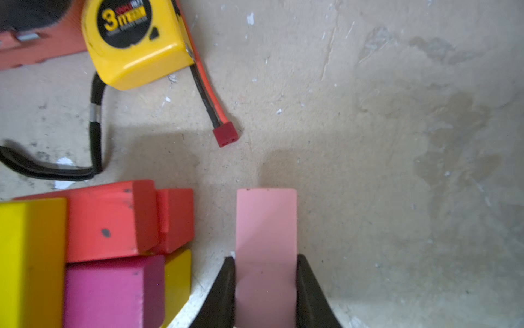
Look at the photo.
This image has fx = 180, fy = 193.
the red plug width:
0.5 in
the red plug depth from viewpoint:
4.6 in
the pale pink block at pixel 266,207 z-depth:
3.4 in
